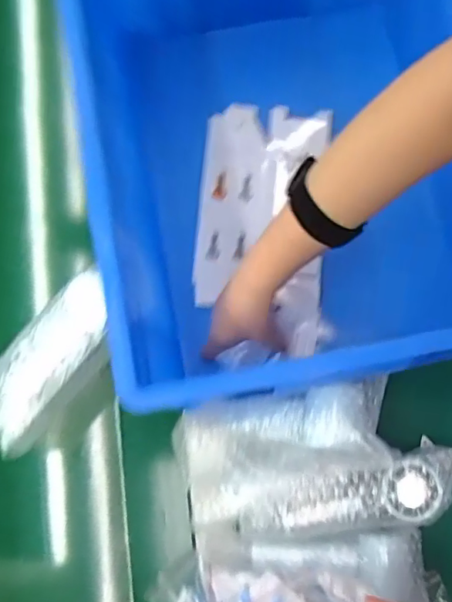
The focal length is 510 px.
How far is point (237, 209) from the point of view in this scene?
597 mm

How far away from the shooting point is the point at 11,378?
20.94 inches

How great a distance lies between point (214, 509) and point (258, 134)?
16.31 inches

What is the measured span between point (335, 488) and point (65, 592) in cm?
67.6

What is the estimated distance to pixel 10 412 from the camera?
0.53 m

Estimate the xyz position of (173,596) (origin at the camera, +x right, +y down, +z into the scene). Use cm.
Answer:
(-4.7, 30.2, 49.7)

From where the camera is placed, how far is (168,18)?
63.0 centimetres

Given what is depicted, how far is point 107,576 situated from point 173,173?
0.77 metres

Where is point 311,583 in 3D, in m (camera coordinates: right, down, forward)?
(0.079, 0.257, 0.421)

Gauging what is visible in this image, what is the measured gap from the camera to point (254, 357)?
0.51m

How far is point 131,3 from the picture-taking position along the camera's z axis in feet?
1.99

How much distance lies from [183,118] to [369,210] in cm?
40.1

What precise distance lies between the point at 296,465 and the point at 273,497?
55mm

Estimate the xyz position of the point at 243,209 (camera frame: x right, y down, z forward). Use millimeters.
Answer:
(29, -96, 599)

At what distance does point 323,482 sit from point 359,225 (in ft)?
0.75

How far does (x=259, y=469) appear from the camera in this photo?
43.8 centimetres

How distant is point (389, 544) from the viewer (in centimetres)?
42.5

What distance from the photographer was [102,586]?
3.197 feet
